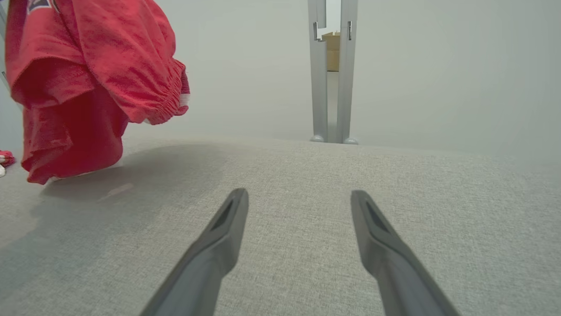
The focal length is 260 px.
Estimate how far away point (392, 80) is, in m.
0.56
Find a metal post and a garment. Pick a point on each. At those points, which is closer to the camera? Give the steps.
Metal post: at (319, 78), depth ≈ 60.6 cm
Garment: at (90, 65), depth ≈ 18.7 cm
Depths: 18.7 < 60.6
Closer to the camera: garment
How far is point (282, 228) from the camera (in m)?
0.22
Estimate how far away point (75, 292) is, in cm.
18.8
